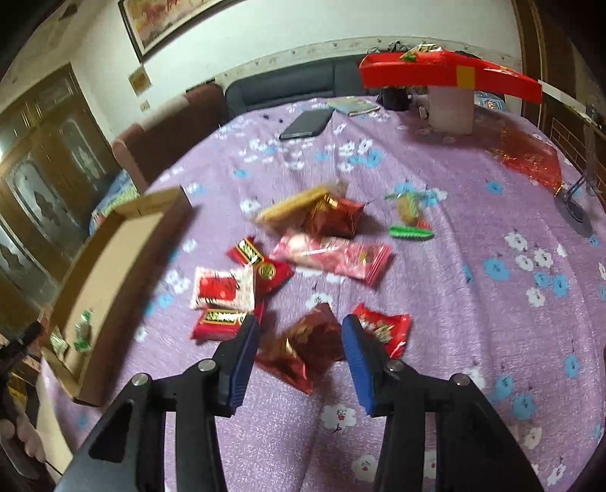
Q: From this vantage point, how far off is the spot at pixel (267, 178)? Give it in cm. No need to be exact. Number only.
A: 30
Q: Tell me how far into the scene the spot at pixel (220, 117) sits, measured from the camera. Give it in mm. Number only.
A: 1443
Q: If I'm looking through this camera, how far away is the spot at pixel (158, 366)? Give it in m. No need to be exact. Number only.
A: 0.16
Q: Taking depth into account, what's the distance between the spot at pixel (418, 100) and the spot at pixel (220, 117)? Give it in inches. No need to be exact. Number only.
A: 61
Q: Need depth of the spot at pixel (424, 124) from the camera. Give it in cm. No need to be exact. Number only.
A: 32
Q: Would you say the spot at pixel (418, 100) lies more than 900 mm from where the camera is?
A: No.
